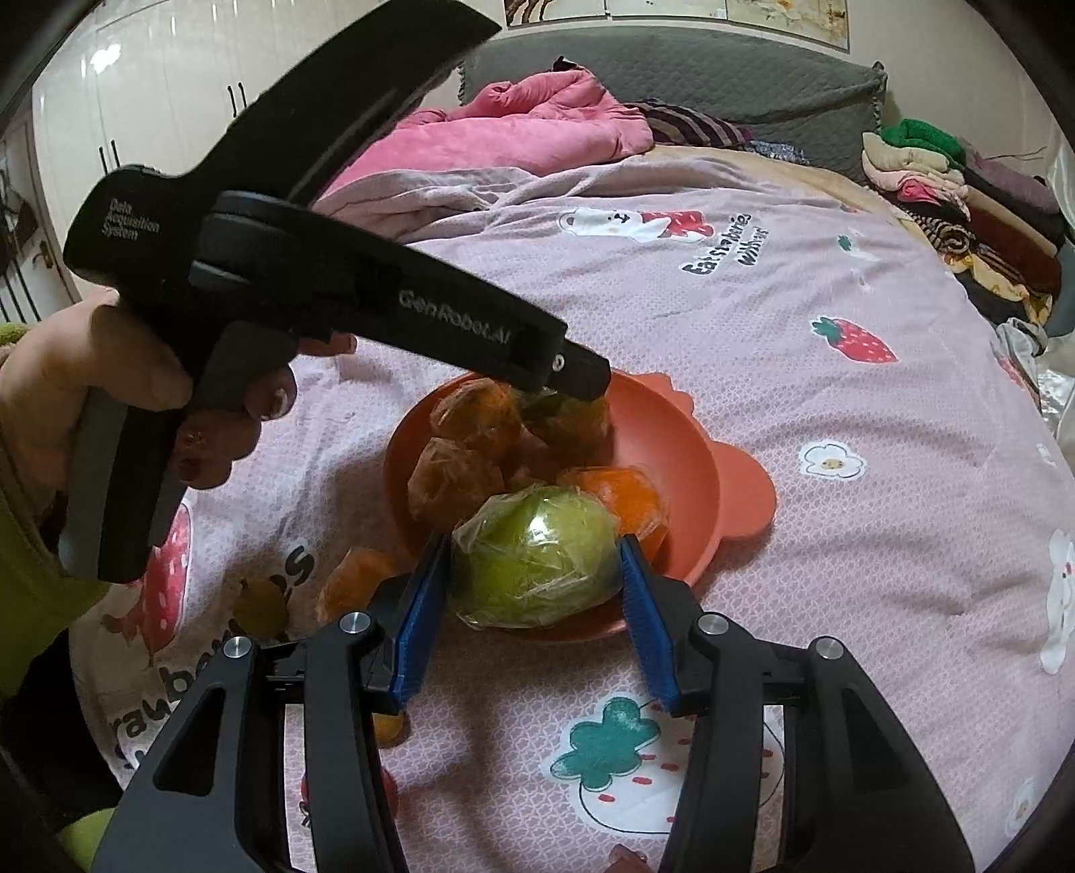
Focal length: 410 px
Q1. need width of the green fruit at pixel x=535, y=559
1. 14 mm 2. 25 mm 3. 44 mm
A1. 3

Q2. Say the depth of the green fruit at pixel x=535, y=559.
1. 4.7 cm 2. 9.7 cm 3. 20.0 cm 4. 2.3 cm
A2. 2

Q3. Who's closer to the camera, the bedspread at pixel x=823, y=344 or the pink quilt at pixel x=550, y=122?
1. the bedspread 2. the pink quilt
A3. 1

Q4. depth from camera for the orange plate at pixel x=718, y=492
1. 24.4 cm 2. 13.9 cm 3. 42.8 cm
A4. 2

